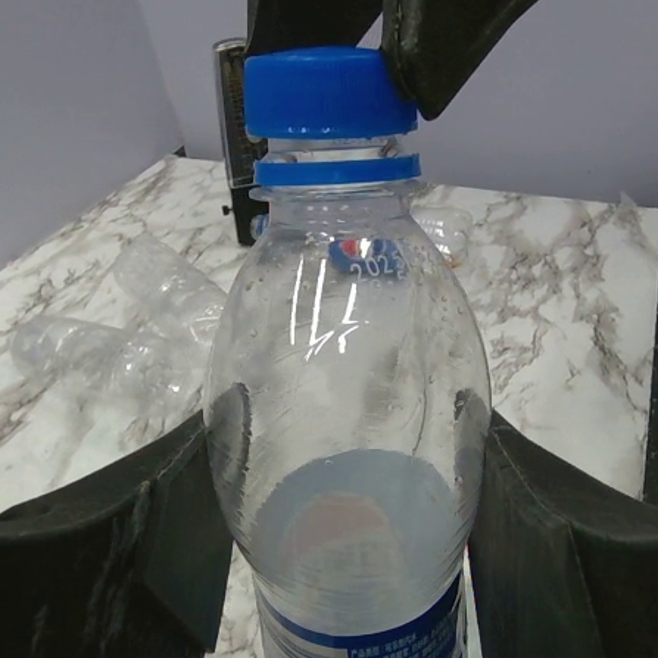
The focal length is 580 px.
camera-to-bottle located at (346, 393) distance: 9cm
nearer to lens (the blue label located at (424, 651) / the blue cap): the blue cap
